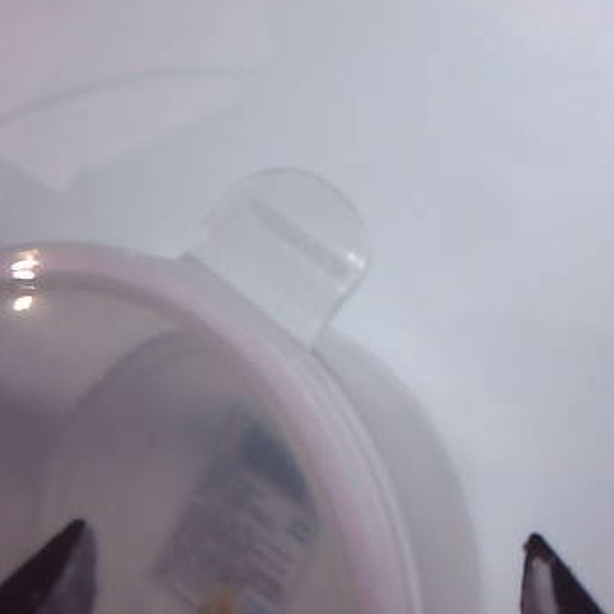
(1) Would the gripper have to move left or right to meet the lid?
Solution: left
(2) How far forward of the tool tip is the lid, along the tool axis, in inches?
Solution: 5.1
